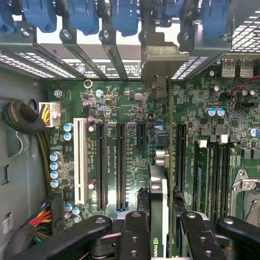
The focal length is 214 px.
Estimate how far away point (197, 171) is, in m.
0.225
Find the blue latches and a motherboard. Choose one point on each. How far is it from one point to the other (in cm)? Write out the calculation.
Blue latches: pixel (85, 16), depth ≈ 9.5 cm
Motherboard: pixel (112, 103), depth ≈ 21.9 cm
Offset across the image ≈ 2.4 cm
Depth offset = 21.9 − 9.5 = 12.4 cm
Straight-line distance = √(offset across the image² + depth offset²) = √(2.4² + 12.4²) = 12.6 cm
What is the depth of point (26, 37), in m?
0.107
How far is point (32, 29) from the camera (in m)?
0.107
